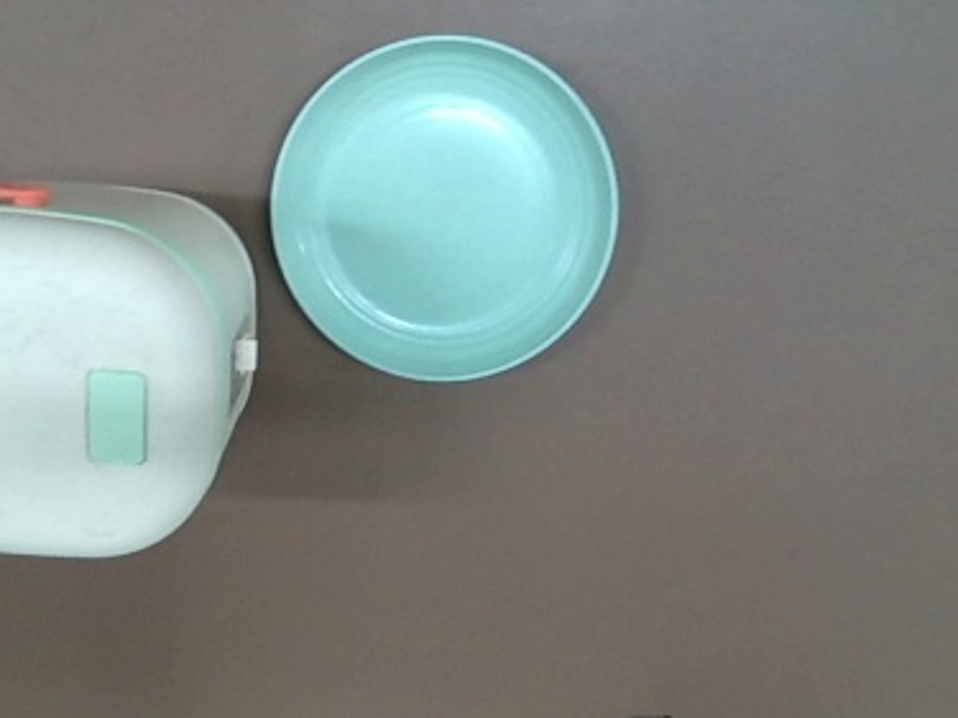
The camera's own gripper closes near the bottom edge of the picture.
1. Teleop check — nudging the hand 120 mm forward, would it still be short of the rice cooker at pixel (29, 371)? (Y/N)
Y
2. Does the rice cooker at pixel (29, 371) sit on the left-hand side of the gripper in this picture? (Y/N)
Y
